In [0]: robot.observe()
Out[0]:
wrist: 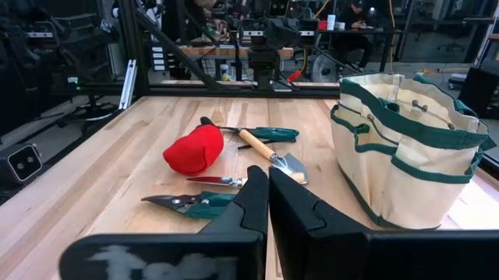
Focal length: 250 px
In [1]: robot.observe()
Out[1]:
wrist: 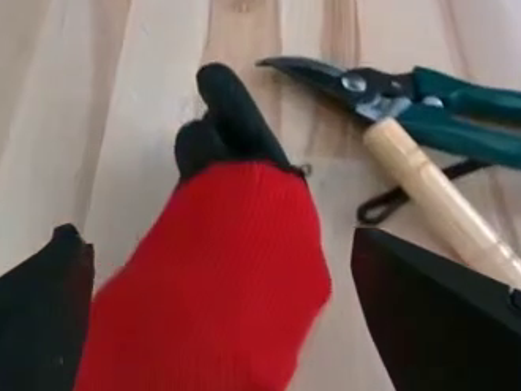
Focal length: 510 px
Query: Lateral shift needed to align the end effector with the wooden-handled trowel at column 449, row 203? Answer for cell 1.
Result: Right: 98mm
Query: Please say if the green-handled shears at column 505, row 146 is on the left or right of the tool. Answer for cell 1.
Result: Right
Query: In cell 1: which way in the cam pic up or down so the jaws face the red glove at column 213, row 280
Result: Down
